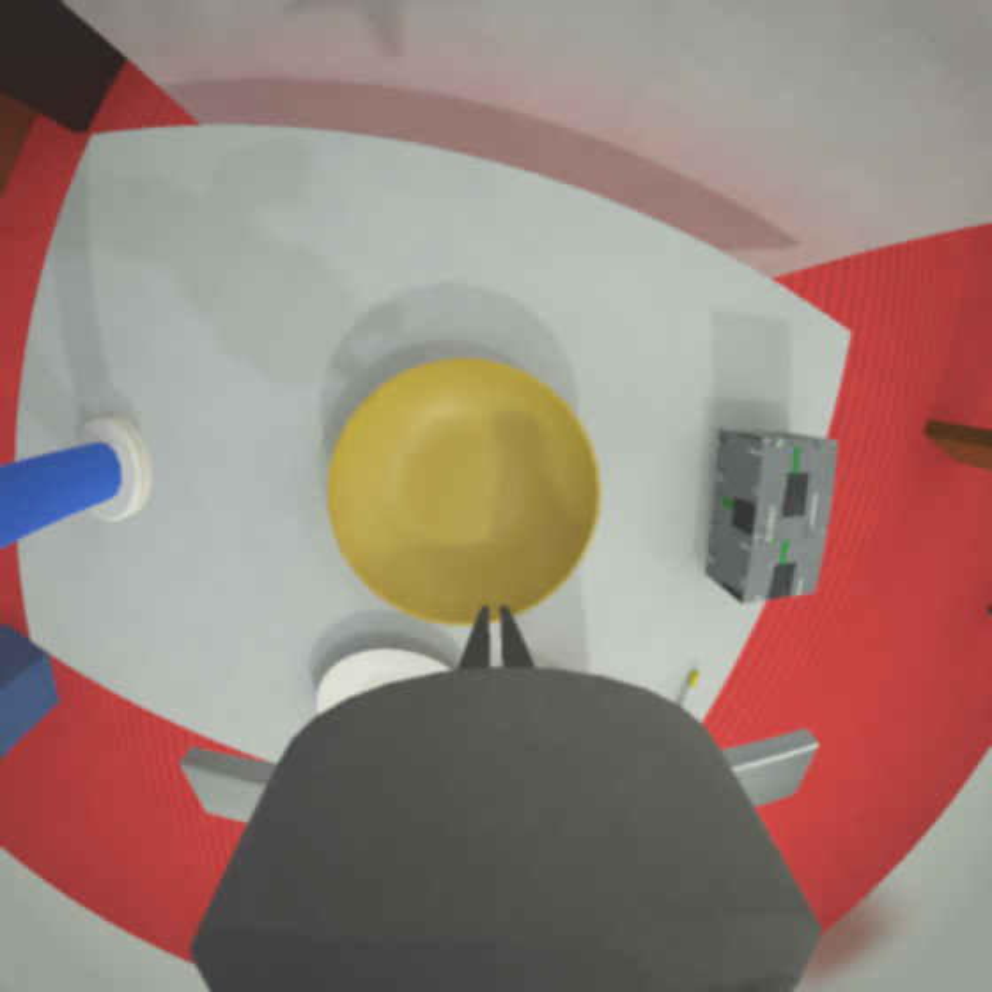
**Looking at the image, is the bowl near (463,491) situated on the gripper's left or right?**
That's left.

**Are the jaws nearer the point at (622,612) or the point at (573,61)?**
The point at (622,612) is the nearer one.

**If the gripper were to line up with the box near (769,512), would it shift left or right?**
My answer: right.

